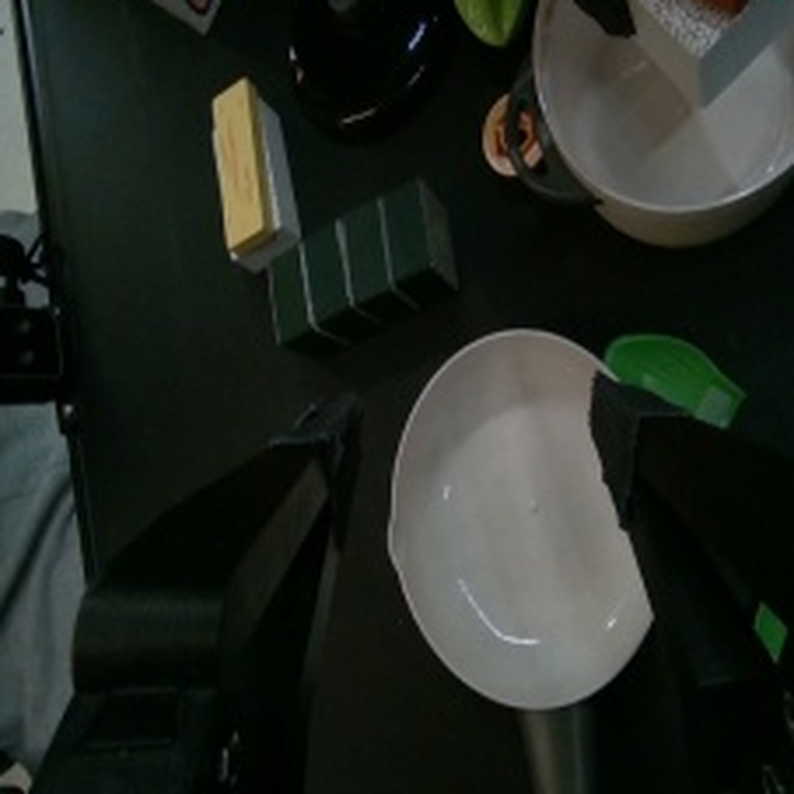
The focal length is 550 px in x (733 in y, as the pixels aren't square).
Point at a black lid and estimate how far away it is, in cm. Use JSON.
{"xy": [369, 57], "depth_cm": 31.5}
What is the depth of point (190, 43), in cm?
39.8
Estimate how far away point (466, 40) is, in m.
0.313
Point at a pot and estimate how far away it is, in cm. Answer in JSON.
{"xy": [718, 162], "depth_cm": 25.0}
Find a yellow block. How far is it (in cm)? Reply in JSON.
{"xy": [250, 176], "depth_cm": 31.2}
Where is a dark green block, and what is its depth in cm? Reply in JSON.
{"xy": [369, 267], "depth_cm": 26.8}
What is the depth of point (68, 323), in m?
0.398
